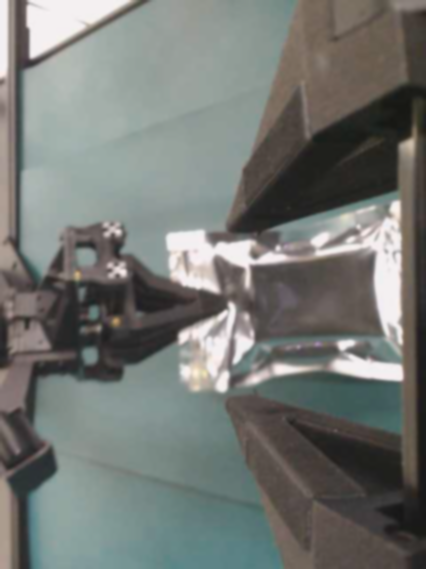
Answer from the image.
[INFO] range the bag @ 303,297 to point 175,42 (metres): 0.286
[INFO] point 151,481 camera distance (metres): 0.540
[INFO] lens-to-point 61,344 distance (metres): 0.340
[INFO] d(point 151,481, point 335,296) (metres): 0.278
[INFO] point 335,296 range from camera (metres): 0.378
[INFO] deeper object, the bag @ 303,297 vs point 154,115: point 154,115
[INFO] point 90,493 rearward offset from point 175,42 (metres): 0.085
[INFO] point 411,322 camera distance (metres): 0.069
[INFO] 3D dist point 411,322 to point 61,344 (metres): 0.295
